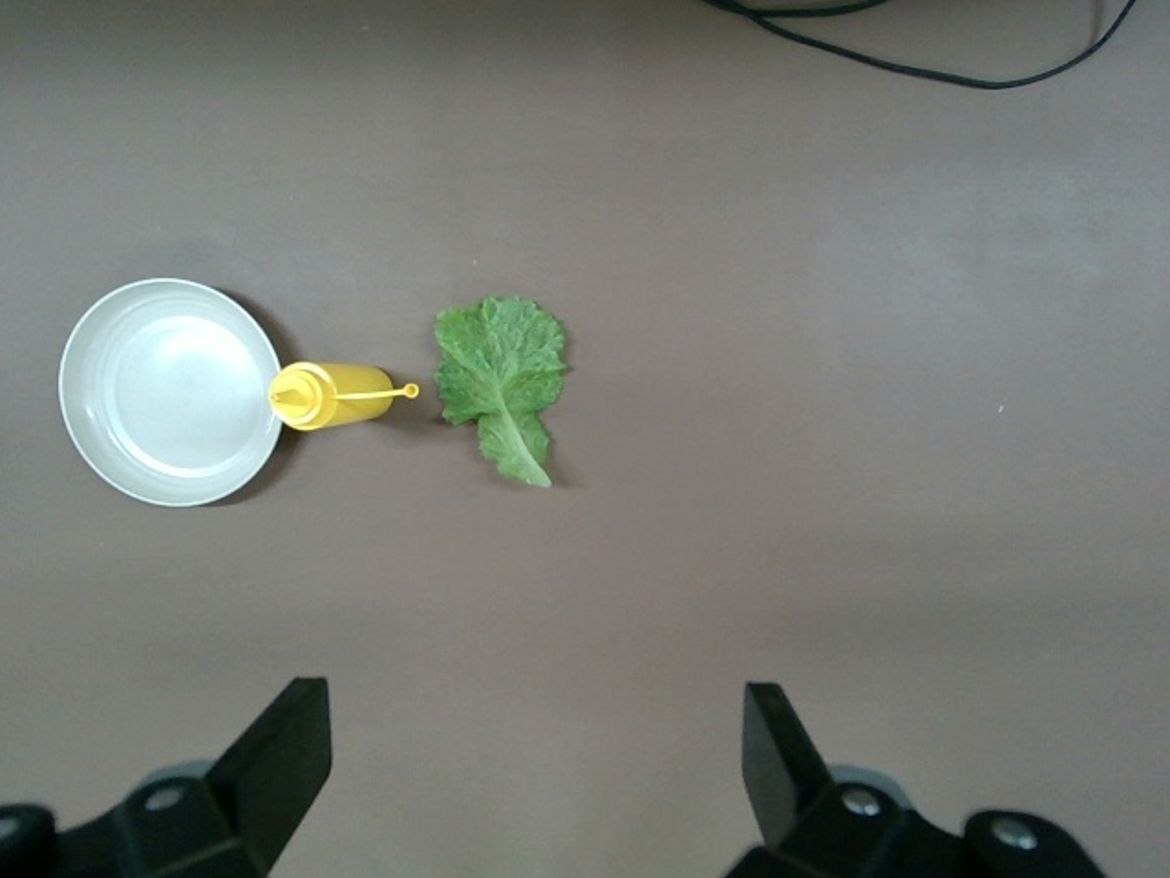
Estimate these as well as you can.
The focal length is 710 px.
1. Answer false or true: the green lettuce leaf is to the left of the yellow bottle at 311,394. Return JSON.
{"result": "false"}
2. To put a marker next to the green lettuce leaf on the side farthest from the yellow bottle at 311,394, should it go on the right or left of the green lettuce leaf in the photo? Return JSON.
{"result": "right"}
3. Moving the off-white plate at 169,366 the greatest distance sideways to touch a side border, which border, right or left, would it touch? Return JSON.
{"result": "right"}
